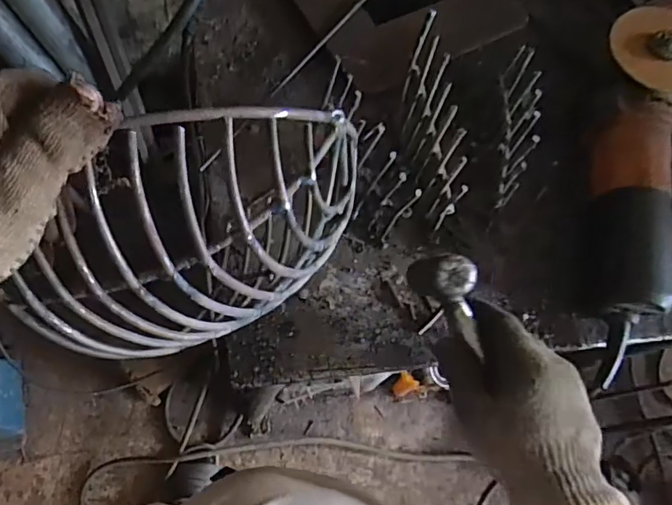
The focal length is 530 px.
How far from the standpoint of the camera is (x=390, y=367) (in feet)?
1.516

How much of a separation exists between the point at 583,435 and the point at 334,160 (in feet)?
0.822

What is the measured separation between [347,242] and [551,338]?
19.5cm

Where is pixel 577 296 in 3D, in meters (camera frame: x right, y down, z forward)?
(0.211, 0.041, 0.514)

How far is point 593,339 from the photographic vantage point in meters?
0.509

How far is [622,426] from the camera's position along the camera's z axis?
1.392 m

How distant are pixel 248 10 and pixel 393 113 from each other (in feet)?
0.638

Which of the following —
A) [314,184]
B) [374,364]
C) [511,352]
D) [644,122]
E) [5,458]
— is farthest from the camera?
[5,458]

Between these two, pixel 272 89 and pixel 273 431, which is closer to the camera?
pixel 272 89

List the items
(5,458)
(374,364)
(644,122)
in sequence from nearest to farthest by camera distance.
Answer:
(374,364), (644,122), (5,458)

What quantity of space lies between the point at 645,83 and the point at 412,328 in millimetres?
298

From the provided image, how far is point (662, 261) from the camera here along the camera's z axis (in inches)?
18.88

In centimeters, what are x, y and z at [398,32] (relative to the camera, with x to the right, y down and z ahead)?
(6.1, -23.3, 60.0)

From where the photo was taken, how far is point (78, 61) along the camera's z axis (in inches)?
43.73

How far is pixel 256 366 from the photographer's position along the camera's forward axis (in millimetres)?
433

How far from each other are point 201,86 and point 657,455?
1420 mm

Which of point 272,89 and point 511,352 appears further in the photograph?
point 272,89

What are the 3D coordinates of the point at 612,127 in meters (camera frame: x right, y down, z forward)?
(0.246, -0.112, 0.538)

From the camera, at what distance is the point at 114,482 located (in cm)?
114.8

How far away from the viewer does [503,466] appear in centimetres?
37.0

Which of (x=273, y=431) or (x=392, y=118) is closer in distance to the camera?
(x=392, y=118)

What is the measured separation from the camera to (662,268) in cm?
47.8

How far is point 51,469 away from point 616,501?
1.196m
